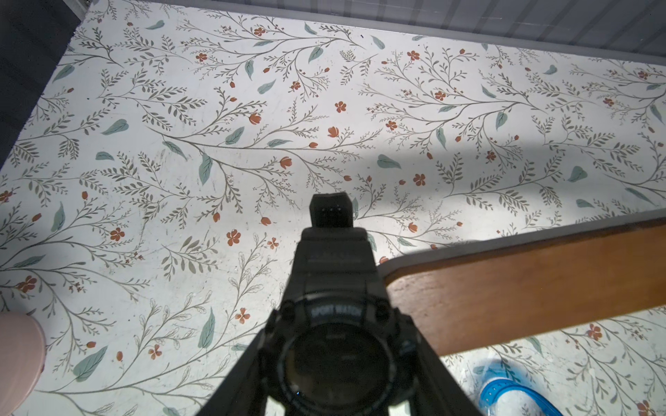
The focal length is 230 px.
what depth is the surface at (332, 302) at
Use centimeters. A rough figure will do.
7 cm
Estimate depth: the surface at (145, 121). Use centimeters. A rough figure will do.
30 cm
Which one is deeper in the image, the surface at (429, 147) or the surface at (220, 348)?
the surface at (429, 147)
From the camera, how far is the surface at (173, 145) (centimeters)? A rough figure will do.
30 cm
